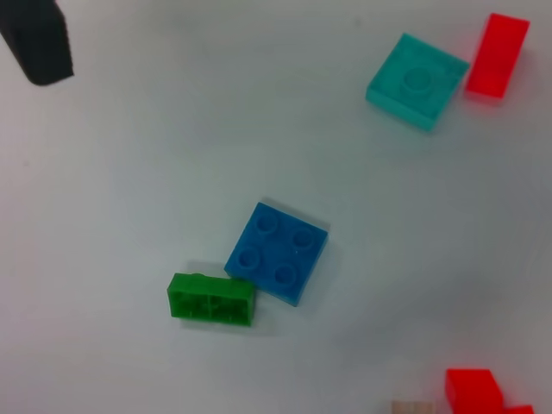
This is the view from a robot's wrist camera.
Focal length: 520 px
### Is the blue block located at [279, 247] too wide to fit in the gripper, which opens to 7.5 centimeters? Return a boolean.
false

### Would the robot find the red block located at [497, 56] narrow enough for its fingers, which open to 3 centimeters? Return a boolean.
true

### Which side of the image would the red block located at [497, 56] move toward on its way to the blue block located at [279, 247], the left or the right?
left

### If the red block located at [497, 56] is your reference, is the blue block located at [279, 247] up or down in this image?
down

